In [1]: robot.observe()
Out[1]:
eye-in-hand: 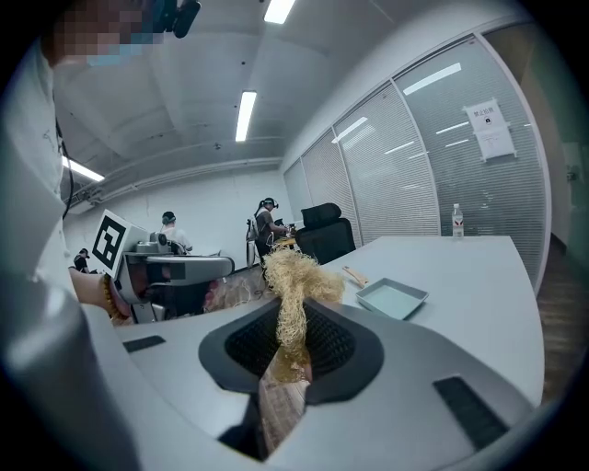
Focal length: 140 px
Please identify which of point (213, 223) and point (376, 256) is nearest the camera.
Point (376, 256)
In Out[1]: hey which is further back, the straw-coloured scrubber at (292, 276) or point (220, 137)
Point (220, 137)
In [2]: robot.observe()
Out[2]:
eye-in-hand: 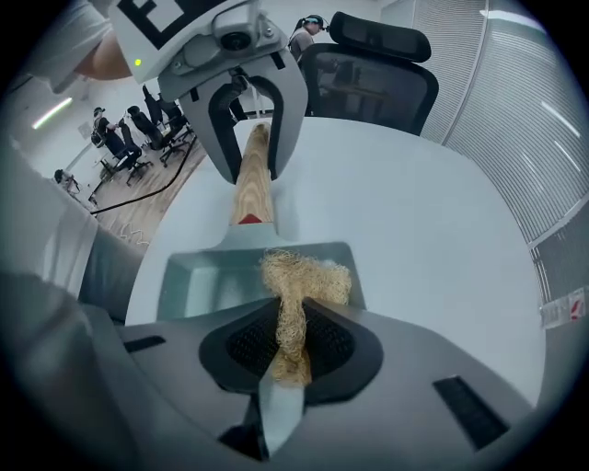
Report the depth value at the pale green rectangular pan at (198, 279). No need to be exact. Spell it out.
Twelve centimetres
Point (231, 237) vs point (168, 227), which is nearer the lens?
Point (231, 237)
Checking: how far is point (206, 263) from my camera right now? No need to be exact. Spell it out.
Eleven centimetres
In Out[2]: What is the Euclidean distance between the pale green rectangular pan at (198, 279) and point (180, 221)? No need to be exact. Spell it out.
Ten centimetres
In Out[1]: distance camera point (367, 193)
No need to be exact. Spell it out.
One hundred sixty-five centimetres
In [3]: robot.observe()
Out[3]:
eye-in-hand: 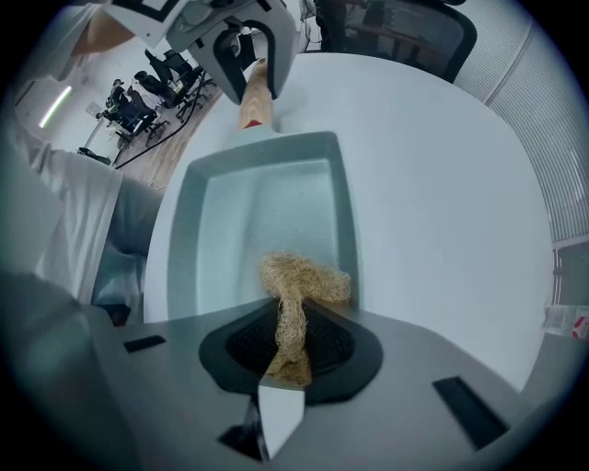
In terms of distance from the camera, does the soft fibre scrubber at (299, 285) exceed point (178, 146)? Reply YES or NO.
NO
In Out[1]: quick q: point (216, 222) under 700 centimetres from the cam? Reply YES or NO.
YES
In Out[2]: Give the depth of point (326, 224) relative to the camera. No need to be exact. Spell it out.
Sixteen centimetres
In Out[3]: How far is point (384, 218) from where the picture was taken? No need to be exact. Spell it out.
Twelve centimetres
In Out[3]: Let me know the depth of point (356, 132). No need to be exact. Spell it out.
Fourteen centimetres
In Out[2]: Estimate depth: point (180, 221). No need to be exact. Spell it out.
Seventeen centimetres
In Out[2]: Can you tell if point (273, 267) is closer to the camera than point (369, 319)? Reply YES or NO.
NO
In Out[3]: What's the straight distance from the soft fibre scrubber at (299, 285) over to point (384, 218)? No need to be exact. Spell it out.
Ten centimetres
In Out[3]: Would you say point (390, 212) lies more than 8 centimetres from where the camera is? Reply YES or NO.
YES
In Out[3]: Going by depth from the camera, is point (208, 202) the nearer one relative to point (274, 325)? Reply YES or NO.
NO
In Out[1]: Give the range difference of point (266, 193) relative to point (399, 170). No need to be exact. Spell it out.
Two hundred forty centimetres
